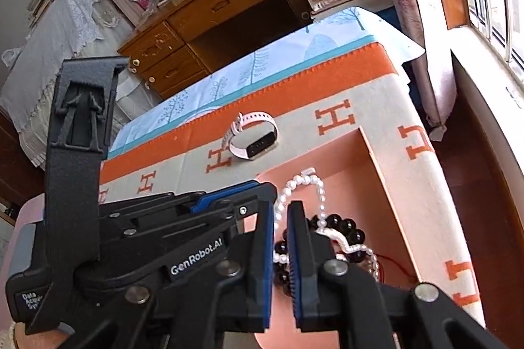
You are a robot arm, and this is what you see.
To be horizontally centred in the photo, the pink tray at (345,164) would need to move left.
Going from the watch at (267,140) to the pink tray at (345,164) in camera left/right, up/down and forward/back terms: 0.081 metres to the right, 0.022 metres down and 0.089 metres back.
